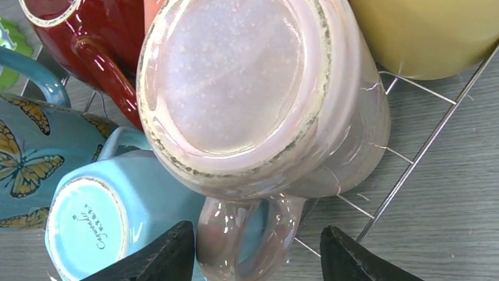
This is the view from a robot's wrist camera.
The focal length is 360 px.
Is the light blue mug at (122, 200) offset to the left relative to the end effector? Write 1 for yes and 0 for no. 1
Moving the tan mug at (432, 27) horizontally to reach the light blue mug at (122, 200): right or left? left
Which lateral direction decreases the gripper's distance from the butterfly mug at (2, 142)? left
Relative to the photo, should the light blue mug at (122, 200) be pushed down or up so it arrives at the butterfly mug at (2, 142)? up
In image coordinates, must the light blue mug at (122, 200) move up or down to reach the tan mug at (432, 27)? up
